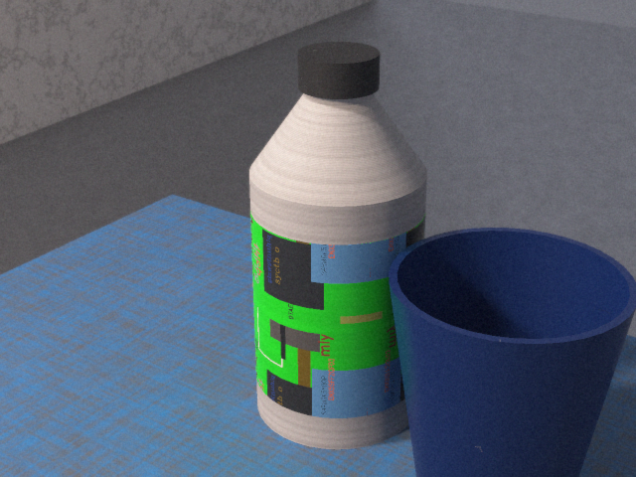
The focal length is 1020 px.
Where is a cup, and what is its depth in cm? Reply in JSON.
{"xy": [505, 381], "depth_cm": 32.4}
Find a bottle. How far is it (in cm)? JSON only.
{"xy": [332, 254], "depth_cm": 36.7}
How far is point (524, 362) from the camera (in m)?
0.319
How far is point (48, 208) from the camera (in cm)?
287.0
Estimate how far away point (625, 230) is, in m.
2.725
